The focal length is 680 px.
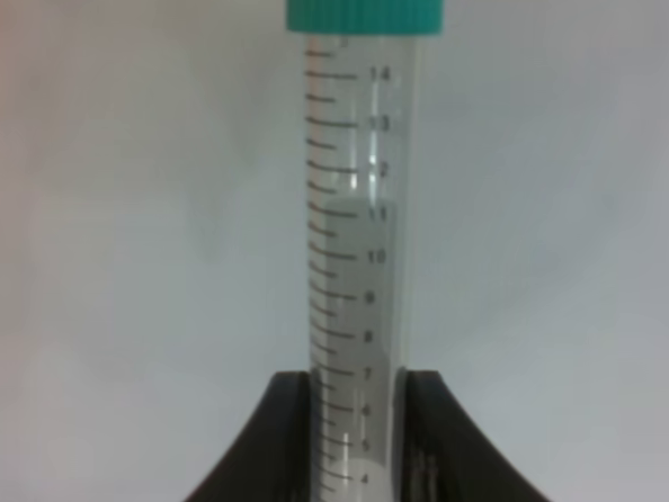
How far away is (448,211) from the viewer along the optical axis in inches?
9.61

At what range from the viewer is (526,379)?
258 mm

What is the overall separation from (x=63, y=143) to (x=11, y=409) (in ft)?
0.321

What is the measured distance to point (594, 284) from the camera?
0.827 feet

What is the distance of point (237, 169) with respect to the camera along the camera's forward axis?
237 mm

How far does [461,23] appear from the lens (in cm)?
23.1

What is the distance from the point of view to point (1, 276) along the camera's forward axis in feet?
0.787

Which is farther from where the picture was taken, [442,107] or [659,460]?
[659,460]

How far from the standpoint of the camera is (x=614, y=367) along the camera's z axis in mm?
259

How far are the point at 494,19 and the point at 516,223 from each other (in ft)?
0.231

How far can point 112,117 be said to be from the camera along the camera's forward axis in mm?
231

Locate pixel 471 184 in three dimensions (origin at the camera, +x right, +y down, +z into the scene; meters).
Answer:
(0.048, -0.024, 0.243)

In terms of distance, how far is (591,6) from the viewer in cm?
23.3

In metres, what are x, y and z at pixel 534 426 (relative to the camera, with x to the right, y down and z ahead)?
(0.075, 0.066, 0.261)

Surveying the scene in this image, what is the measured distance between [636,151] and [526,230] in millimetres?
47

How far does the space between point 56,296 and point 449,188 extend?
143 millimetres

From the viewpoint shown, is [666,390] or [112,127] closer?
[112,127]

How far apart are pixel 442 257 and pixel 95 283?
0.123 metres

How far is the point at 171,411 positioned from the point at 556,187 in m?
0.161

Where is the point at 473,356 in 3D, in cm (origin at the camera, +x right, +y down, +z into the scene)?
(5.1, 3.9, 25.5)
